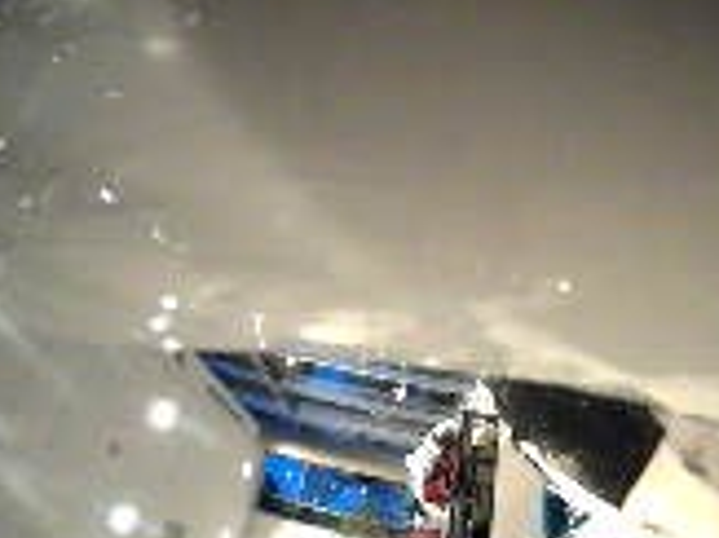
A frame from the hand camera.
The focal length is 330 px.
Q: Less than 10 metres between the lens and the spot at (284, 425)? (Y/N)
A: Y
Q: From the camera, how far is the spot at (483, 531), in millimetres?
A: 2075 millimetres
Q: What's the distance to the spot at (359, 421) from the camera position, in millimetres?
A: 5451 millimetres
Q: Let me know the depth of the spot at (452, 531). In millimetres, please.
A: 1230 millimetres
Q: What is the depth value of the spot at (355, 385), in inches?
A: 199.8 inches
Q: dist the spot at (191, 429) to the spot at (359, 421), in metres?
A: 2.691 metres
